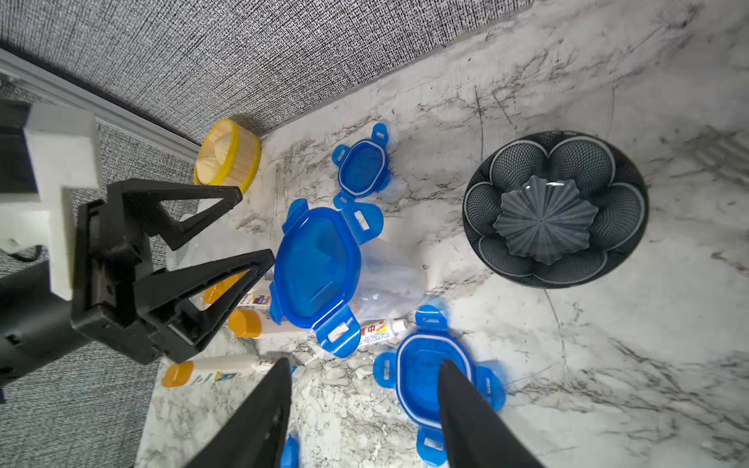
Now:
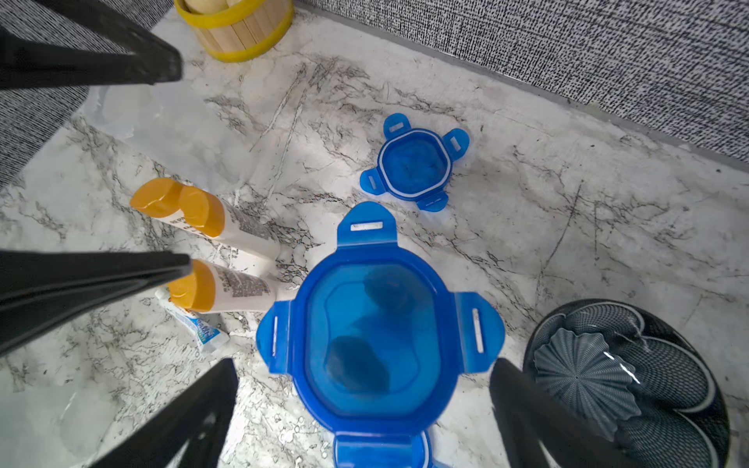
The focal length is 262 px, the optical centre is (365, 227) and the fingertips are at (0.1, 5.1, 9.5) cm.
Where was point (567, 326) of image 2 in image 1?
[504, 189]
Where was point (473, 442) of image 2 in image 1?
[499, 329]
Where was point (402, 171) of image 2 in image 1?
[358, 178]
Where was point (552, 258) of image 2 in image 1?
[483, 153]
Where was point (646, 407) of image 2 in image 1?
[599, 201]
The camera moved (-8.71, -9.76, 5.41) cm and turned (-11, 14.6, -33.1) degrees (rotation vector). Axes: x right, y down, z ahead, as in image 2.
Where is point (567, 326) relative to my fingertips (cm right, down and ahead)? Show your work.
Same point in image 1: (504, 189)
Lens distortion: small
With the camera's turn undone = (504, 189) rotated by (11, -14.6, 33.1) degrees = (444, 204)
Shift in x = 444 − 567 = -123 px
Pixels from centre = 444 − 365 = 79 px
Depth = (focal length × move right − pixels from centre × move ahead) / shift = (262 × (-8.71) − 79 × 5.41) / (-123) = (-2282.02 − 427.39) / (-123) = -2709.41 / (-123) = 22.0 cm
Right of the camera ≈ 17.0 cm
Down from the camera ≈ 7.8 cm
From the fingertips = (right, down, depth) − fingertips = (17.0, 7.8, 22.0) − (0.1, 5.1, 9.5) = (16.9, 2.7, 12.5) cm
Is that point where the fingertips would close? no
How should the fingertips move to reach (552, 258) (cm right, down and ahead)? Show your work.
Same point in image 1: (483, 153)
Lens distortion: small
With the camera's turn undone = (483, 153) rotated by (11, -14.6, 33.1) degrees = (449, 165)
Shift in x = 449 − 552 = -103 px
Pixels from centre = 449 − 365 = 84 px
Depth = (focal length × move right − pixels from centre × move ahead) / shift = (262 × (-8.71) − 84 × 5.41) / (-103) = (-2282.02 − 454.44) / (-103) = -2736.46 / (-103) = 26.6 cm
Right of the camera ≈ 19.1 cm
Down from the camera ≈ 3.0 cm
From the fingertips = (right, down, depth) − fingertips = (19.1, 3.0, 26.6) − (0.1, 5.1, 9.5) = (19.0, -2.1, 17.1) cm
Is that point where the fingertips would close? no
